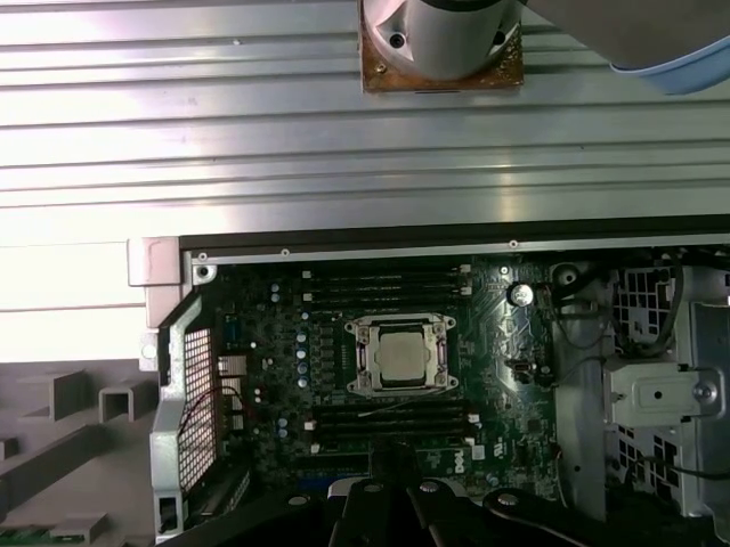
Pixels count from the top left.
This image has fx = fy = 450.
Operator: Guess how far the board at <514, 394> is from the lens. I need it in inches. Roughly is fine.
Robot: 17 in
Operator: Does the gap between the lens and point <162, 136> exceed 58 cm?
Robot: no
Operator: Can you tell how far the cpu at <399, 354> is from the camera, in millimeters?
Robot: 410 mm
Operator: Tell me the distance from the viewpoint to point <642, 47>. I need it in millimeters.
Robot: 268 mm
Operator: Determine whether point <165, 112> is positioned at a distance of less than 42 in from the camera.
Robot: yes
